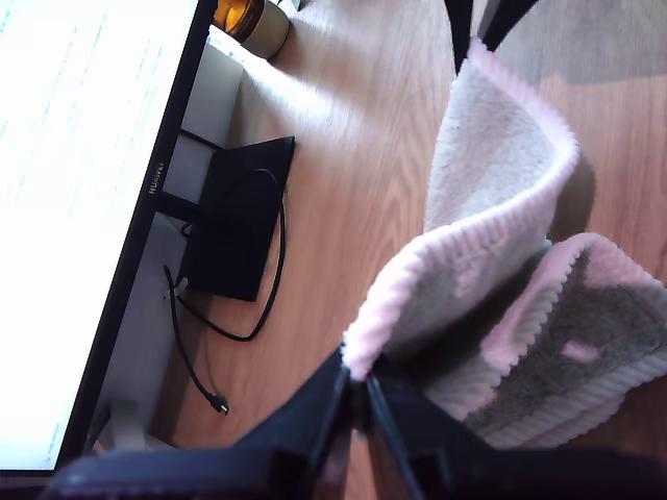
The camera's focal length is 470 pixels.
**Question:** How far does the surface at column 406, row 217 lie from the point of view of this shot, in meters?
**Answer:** 0.357m

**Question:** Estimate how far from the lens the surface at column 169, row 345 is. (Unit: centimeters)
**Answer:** 57.0cm

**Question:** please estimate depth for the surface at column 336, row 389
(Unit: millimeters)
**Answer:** 102mm

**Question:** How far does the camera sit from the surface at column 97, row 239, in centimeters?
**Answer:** 41.3cm

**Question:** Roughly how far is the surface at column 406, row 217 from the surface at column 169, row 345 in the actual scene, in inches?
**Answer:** 14.2in

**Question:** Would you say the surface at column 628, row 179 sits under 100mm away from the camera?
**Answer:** no

